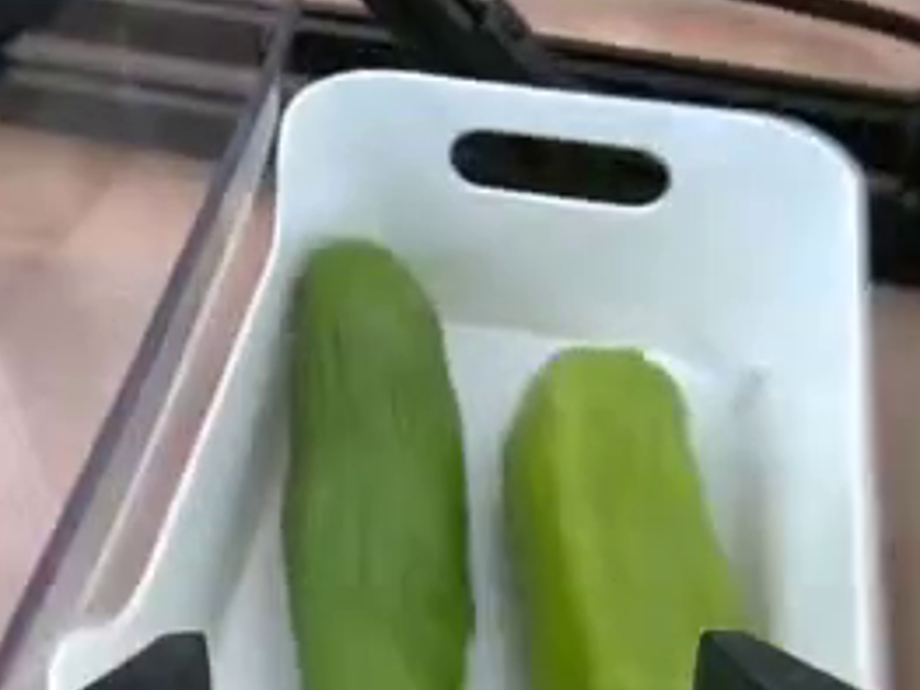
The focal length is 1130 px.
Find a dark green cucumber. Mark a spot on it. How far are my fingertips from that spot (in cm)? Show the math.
Where the fingertips would meet: at (462, 687), depth ≈ 10.9 cm
Dark green cucumber: at (379, 464), depth ≈ 26.4 cm
Ahead = object depth - fingertip depth = 26.4 - 10.9 = 15.5 cm
Right of the fingertips ≈ -0.4 cm
Down from the fingertips ≈ -2.6 cm
Total distance = sqrt(ahead^2 + right^2 + down^2) = sqrt(15.5^2 + (-0.4)^2 + (-2.6)^2) = 15.7 cm
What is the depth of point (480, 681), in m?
0.270
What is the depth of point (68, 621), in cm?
18.3
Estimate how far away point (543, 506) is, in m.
0.257
